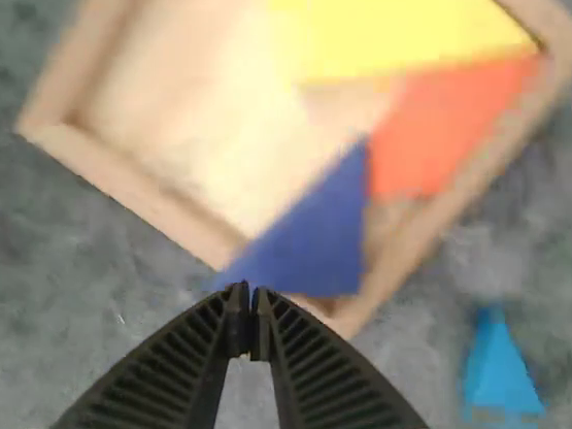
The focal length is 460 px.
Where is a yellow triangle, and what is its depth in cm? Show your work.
Position in the image: (389, 19)
Edge pixels: (276, 31), (525, 31)
Apparent span = 525 - 276 = 249 px
Actual span ≈ 7.1 cm
Distance from the camera = focal length × actual span / apparent span = 460 × 7.1 / 249 = 13.1 cm
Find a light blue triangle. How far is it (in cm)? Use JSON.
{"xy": [496, 374], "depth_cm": 16.3}
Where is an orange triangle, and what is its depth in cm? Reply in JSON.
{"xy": [440, 122], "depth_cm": 14.0}
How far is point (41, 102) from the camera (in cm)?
13.5
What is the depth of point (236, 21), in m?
0.137
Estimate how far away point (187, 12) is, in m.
0.137
